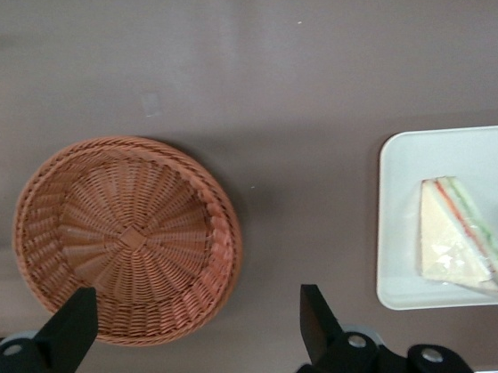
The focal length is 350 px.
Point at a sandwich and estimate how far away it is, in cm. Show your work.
Position in the image: (460, 235)
Opposite edges: (461, 184), (461, 286)
Size in pixels = 286 − 184 = 102 px
Actual size ≈ 14.6 cm
Depth = focal length × actual size ÷ size in pixels = 350 × 14.6 ÷ 102 = 50.1 cm
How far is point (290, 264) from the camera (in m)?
0.506
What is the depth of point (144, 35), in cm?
44.3
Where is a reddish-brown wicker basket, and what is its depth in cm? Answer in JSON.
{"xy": [126, 239], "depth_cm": 48.6}
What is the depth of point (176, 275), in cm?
49.6
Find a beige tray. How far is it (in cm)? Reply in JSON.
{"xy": [396, 212], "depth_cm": 48.2}
